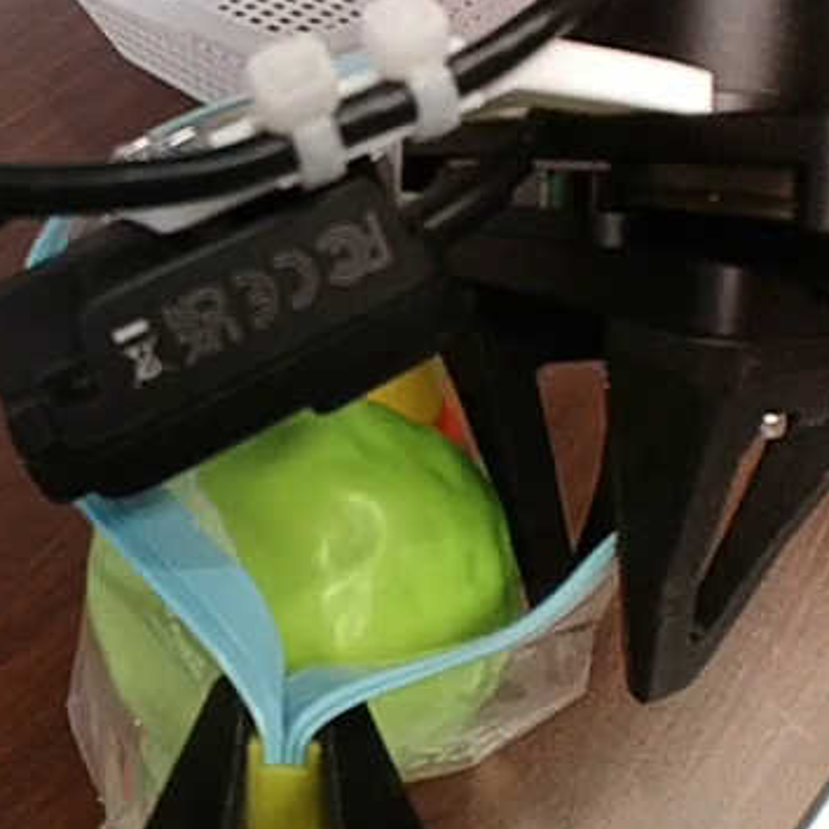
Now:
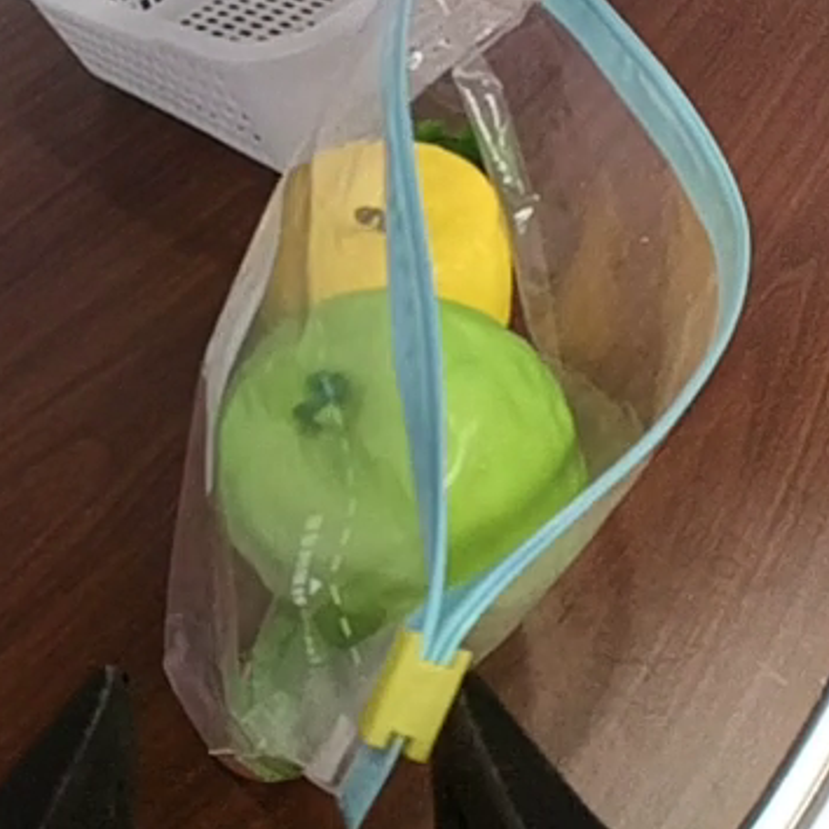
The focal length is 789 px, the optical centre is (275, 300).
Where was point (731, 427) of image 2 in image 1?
hidden
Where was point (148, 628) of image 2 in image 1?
hidden
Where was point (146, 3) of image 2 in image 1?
out of view
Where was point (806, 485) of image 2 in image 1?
out of view
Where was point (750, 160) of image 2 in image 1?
hidden
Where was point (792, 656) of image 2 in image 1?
[821, 711]
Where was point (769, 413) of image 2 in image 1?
hidden
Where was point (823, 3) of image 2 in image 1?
out of view
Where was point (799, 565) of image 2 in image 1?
out of view
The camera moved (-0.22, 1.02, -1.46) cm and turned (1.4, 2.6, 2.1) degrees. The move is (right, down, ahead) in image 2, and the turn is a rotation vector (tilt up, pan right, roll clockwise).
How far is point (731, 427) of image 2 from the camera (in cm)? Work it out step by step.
Same point in image 1: hidden, so can't triangulate
Estimated depth ~ 25.8 cm
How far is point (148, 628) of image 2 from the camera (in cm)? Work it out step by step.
Same point in image 1: hidden, so can't triangulate
Estimated depth ~ 25.5 cm
